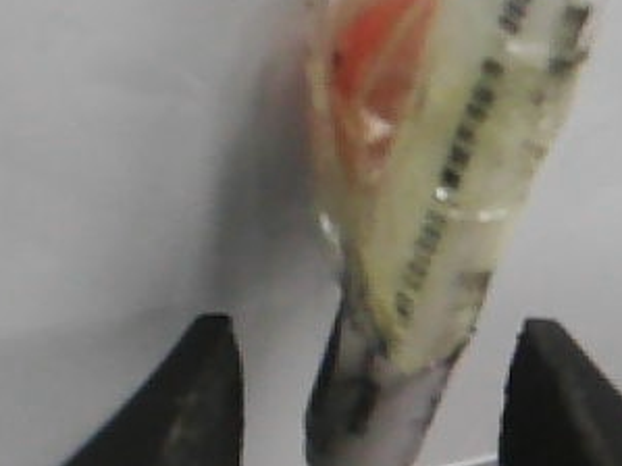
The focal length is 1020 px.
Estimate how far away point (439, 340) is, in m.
0.114
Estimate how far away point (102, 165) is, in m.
0.106
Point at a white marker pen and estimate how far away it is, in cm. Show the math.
Location: (444, 78)
Edges: (328, 33), (559, 122)
Span in the image = √((559 - 328)² + (122 - 33)²) = 248 px
Actual span ≈ 2.6 cm
Distance = focal length × actual span / span in the image = 1020 × 2.6 / 248 = 10.7 cm
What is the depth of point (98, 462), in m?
0.081
